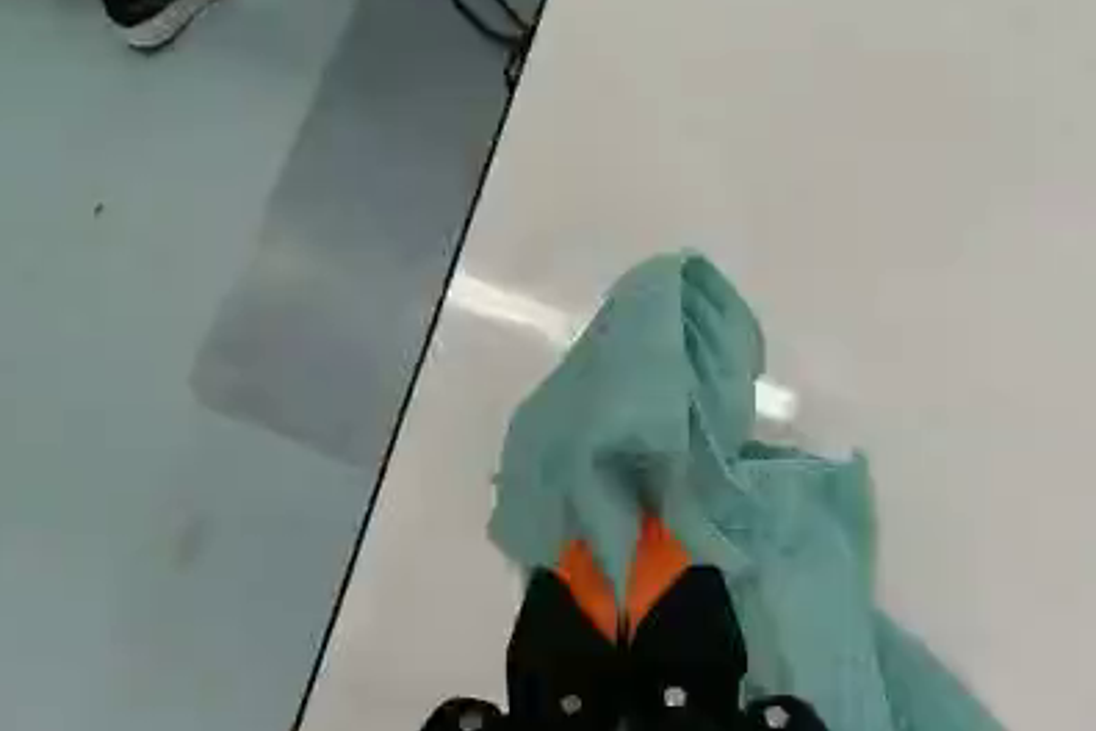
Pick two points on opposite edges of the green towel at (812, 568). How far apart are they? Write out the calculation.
Actual size ≈ 18.4 cm
Endpoints: (559, 369), (966, 689)
Apparent size = √((966 - 559)² + (689 - 369)²) = 518 px
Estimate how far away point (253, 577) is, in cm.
104.8
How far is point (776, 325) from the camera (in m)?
0.27
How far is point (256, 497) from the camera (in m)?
1.06
